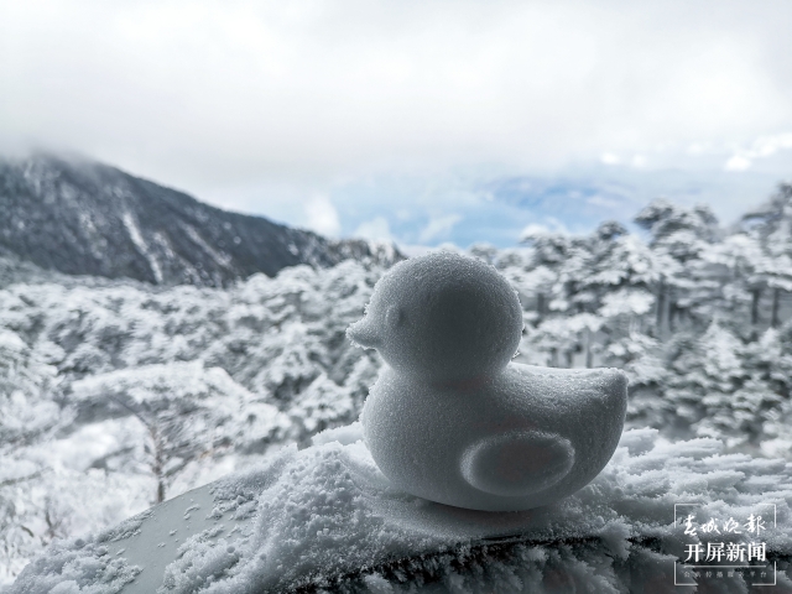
Along the viewing direction, how far away is the snow duck sculpture? Round it. Tell me briefly. 19 cm, roughly.
Grasp planning: width of the snow duck sculpture? Round it. Tell me briefly. The snow duck sculpture: about 9 cm.
